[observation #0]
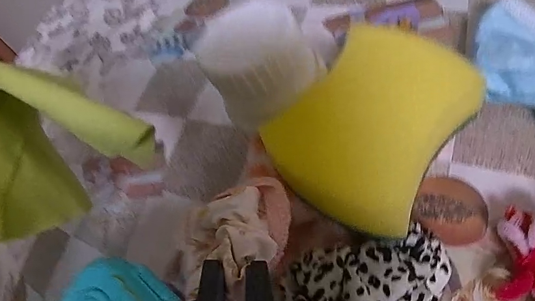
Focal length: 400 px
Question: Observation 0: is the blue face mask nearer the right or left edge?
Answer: Right.

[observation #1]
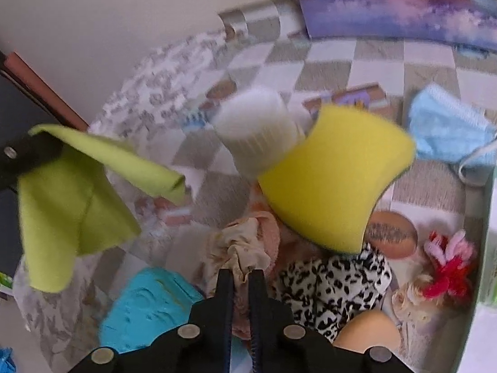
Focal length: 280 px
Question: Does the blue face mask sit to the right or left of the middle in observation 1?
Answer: Right.

